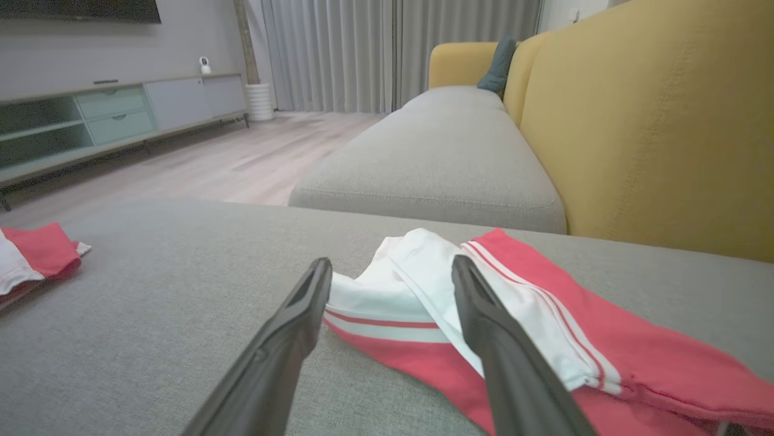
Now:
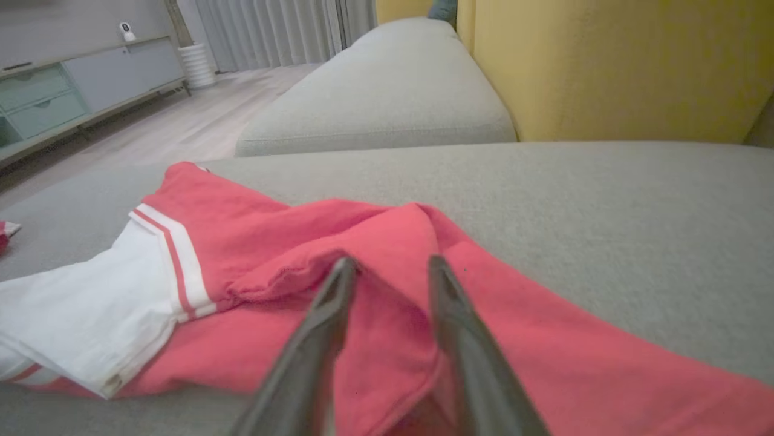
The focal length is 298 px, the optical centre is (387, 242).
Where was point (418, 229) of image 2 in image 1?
hidden
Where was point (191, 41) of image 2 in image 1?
[258, 80]
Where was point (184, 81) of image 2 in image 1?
[245, 113]
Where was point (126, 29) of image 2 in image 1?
[204, 62]
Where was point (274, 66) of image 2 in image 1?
[327, 111]
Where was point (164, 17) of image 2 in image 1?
[239, 57]
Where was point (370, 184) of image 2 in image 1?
hidden
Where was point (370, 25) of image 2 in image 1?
[421, 86]
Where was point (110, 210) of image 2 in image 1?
[180, 249]
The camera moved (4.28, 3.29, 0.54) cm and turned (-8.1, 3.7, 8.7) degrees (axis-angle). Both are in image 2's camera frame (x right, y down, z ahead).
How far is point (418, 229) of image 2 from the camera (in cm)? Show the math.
In image 1: hidden, so can't triangulate
Estimated depth ≈ 16.0 cm
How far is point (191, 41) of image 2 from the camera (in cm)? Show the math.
In image 1: (258, 80)
Lens distortion: small
With the camera's turn undone = (258, 80) rotated by (8.1, -3.7, -8.7) degrees = (192, 40)
Disparity in x = 192 − 191 = 1 px, too small to triangulate
Estimated depth ≈ 279.5 cm
